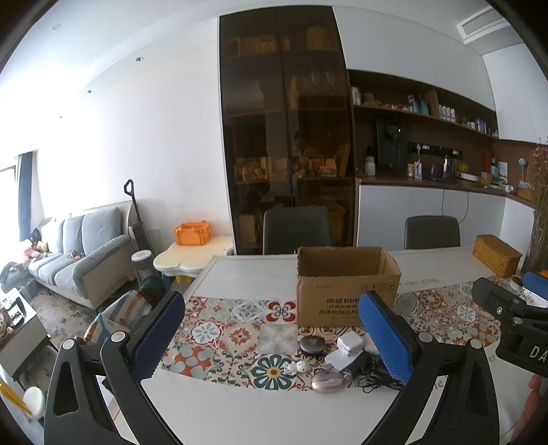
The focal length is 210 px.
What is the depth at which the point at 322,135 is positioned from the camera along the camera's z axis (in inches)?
48.20

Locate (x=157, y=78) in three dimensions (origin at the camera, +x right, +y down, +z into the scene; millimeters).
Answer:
(-1139, -1544, 1442)

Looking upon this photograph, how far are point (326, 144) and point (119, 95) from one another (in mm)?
2299

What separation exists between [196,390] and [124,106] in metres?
2.550

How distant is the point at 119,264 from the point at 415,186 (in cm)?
254.7

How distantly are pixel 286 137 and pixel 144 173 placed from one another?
4.808 feet

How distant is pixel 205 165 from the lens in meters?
1.692

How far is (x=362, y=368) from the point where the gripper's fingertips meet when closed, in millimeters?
332

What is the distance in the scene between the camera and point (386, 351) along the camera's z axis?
2.81 inches

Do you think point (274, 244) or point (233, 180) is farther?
point (233, 180)

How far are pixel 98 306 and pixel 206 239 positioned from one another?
127.0 centimetres

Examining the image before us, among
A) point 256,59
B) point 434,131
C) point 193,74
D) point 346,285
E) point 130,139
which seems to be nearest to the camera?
point 346,285

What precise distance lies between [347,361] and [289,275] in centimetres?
40.3

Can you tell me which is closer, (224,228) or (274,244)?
(274,244)

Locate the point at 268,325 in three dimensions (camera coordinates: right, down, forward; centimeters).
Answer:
(-1.0, 23.4, 49.5)

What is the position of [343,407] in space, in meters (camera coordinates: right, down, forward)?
(0.127, 0.310, 0.260)

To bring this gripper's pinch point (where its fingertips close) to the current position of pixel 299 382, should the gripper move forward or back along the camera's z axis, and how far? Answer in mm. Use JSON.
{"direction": "forward", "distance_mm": 200}

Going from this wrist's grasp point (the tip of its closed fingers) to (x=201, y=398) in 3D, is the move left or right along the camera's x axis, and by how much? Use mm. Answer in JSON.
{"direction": "left", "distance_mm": 134}

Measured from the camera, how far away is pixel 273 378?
34.3 centimetres

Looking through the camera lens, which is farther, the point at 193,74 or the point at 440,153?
the point at 193,74

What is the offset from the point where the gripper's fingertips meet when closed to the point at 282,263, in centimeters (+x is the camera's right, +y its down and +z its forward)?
(4.1, 8.3, 67.3)

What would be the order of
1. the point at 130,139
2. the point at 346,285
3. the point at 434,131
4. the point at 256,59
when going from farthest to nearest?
1. the point at 130,139
2. the point at 434,131
3. the point at 256,59
4. the point at 346,285

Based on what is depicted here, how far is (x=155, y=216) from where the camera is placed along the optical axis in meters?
1.904

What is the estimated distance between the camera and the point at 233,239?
1.496 metres

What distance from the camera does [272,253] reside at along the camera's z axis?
115.2cm

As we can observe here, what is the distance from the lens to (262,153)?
1.316m

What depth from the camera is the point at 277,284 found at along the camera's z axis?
2.199 feet
